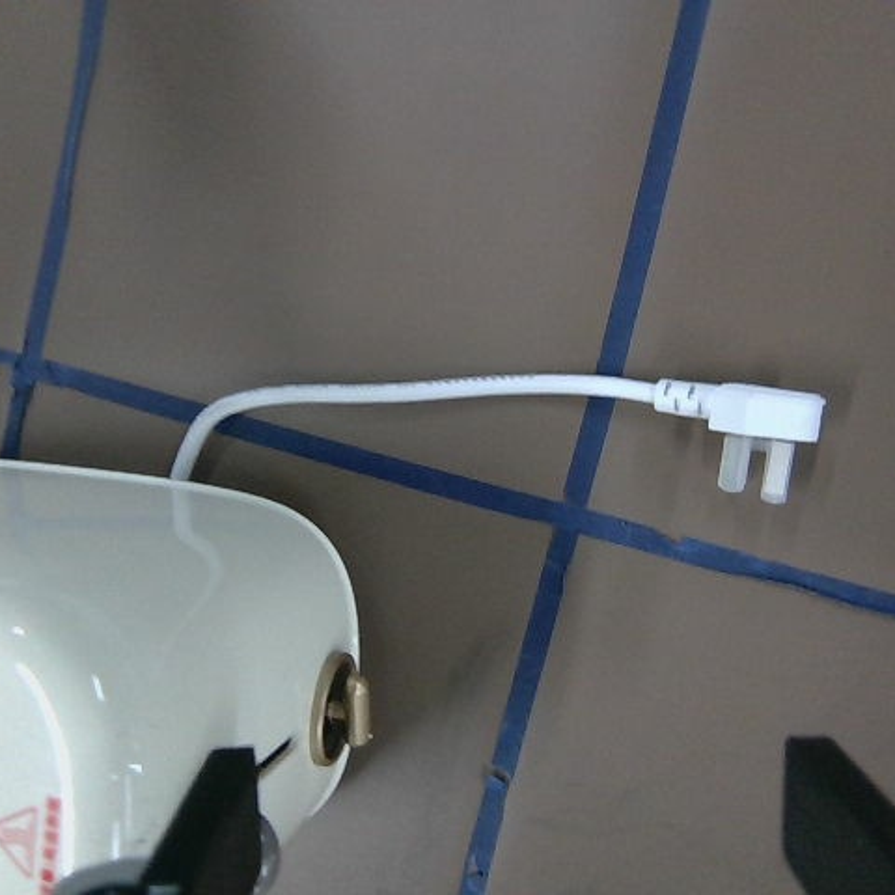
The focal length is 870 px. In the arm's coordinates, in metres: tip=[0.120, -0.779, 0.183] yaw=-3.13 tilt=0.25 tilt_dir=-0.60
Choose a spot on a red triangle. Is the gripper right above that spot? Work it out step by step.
Red triangle: pixel (13, 830)
Where the gripper would land: (580, 609)
Error right in the image ≈ -0.119 m
Error up in the image ≈ -0.027 m
Image right, in the arm's axes = (cos(yaw), sin(yaw)) = (cos(-3.13), sin(-3.13)) = (-1.000, -0.012)
Image up, in the arm's axes = (-sin(yaw), cos(yaw)) = (0.012, -1.000)
Move = error right · image right + error up · image up = -0.119 · (-1.000, -0.012) + (-0.027) · (0.012, -1.000) = (0.119, 0.028) m
Goal = tip + move = (0.120, -0.779) + (0.119, 0.028) = (0.239, -0.751) m
Length of the move = √(0.119² + 0.028²) = 0.122 m
Lined up (within 0.02 m)? 0.122 ≥ 0.02, so no
